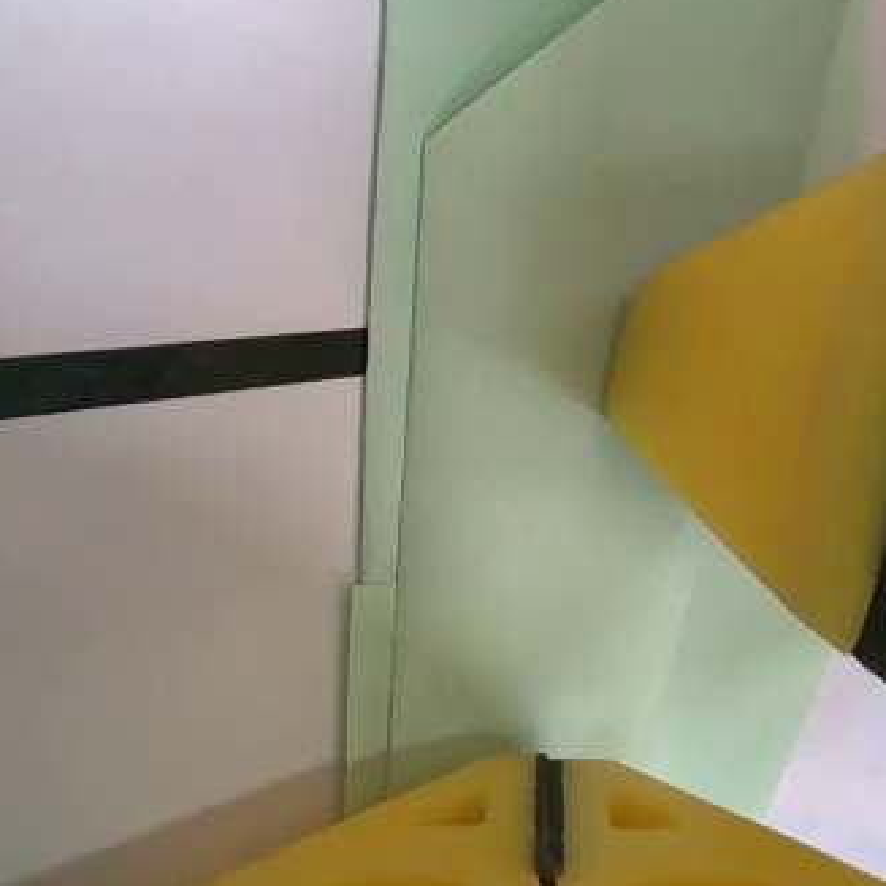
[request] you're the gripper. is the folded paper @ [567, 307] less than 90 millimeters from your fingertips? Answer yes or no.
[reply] Yes
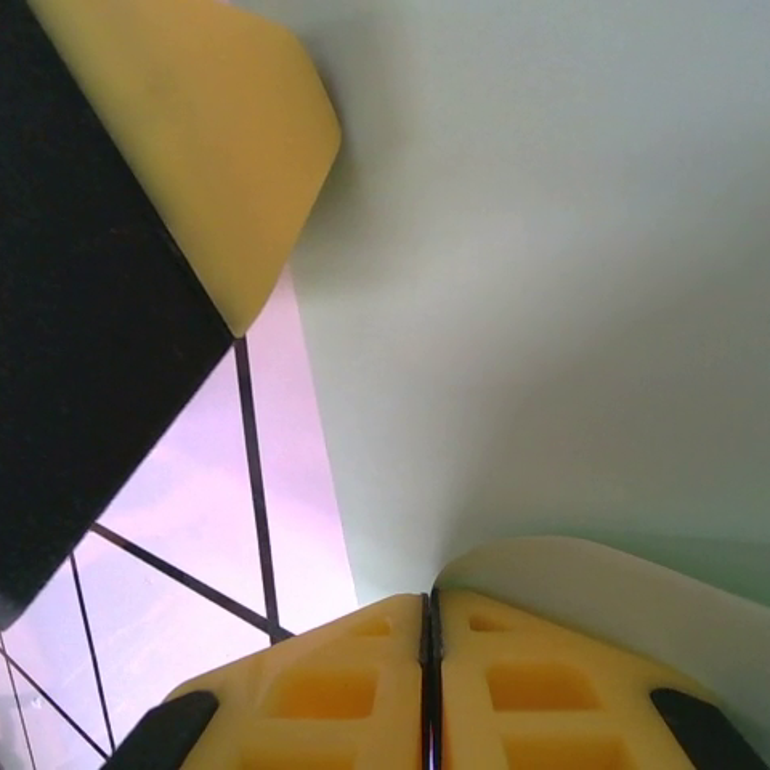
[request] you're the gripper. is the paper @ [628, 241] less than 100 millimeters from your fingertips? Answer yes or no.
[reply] Yes
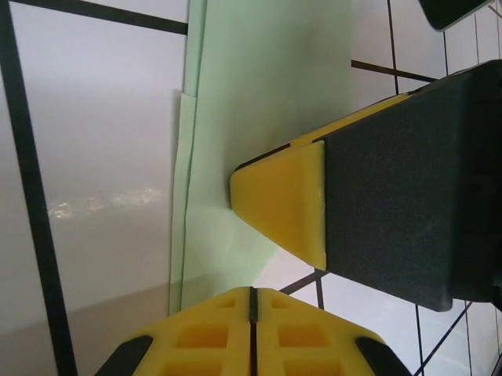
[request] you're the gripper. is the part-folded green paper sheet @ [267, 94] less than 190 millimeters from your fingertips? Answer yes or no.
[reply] Yes
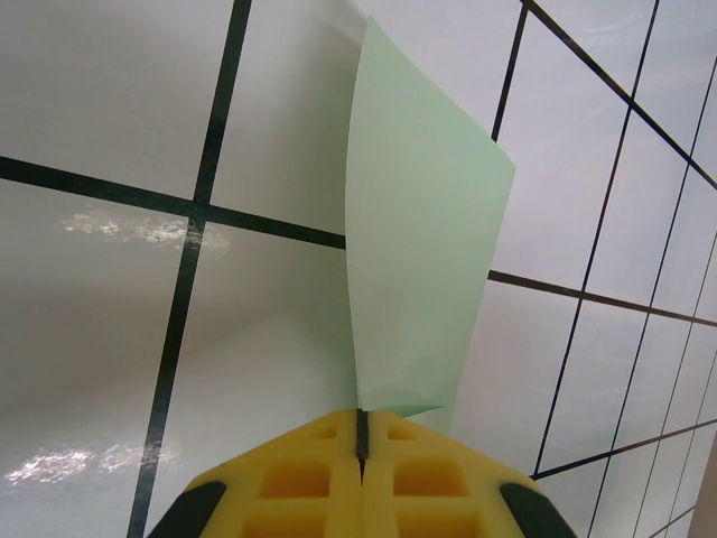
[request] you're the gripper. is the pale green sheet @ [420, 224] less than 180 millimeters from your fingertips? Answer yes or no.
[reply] Yes
